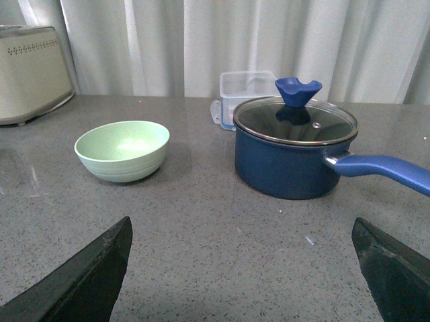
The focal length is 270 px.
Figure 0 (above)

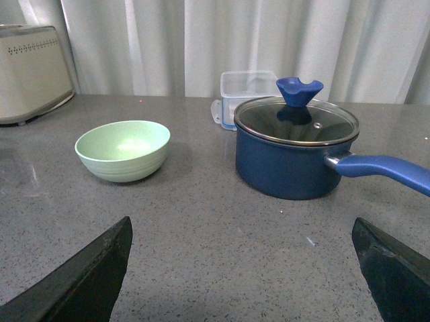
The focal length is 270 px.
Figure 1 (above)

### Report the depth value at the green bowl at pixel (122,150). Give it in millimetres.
about 433 mm

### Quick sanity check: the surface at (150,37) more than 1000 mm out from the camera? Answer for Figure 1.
no

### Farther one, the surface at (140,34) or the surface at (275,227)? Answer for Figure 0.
the surface at (140,34)

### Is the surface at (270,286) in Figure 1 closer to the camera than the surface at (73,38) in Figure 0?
yes

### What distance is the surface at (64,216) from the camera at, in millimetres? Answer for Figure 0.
about 324 mm

